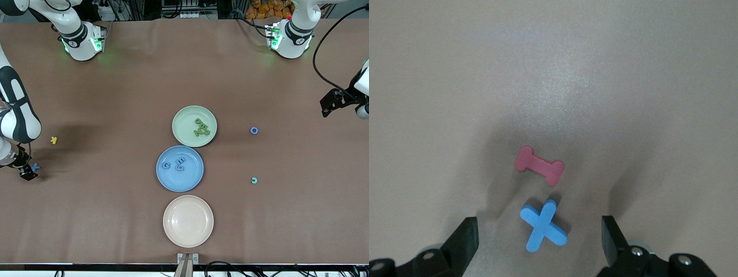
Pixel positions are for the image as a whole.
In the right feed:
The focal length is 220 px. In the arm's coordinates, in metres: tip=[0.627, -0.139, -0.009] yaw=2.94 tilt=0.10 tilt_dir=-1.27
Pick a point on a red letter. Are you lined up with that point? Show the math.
Red letter: pixel (538, 165)
Going straight down, the gripper lands at: (539, 220)
Gap right in the image ≈ 0.001 m
Gap up in the image ≈ 0.042 m
Image right, in the arm's axes = (cos(yaw), sin(yaw)) = (cos(2.94), sin(2.94)) = (-0.980, 0.200)
Image up, in the arm's axes = (-sin(yaw), cos(yaw)) = (-0.200, -0.980)
Move = gap right · image right + gap up · image up = 0.001 · (-0.980, 0.200) + 0.042 · (-0.200, -0.980) = (-0.009, -0.041) m
Goal = tip + move = (0.627, -0.139) + (-0.009, -0.041) = (0.618, -0.180) m
Length of the move = √((-0.009)² + (-0.041)²) = 0.042 m
Lined up (within 0.02 m)? 0.042 ≥ 0.02, so no
